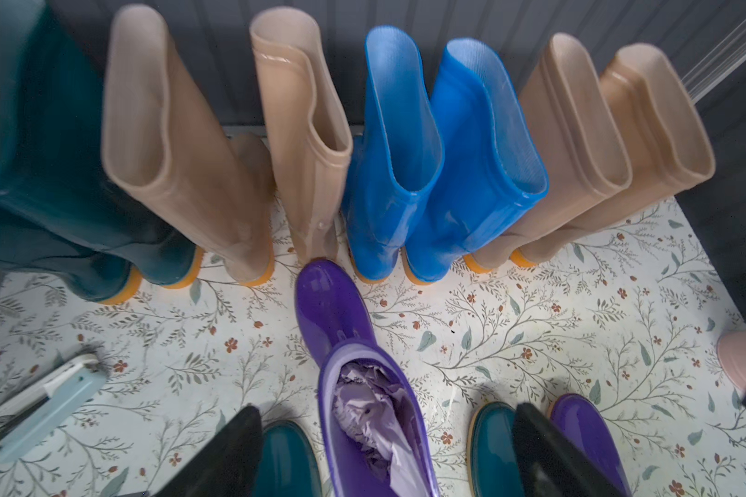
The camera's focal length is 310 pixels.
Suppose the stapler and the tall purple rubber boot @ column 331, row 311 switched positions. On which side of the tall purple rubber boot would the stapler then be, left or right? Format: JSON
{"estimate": "right"}
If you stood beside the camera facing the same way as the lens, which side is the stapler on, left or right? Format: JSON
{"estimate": "left"}
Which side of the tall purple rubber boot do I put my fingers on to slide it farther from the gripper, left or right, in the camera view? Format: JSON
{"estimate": "right"}
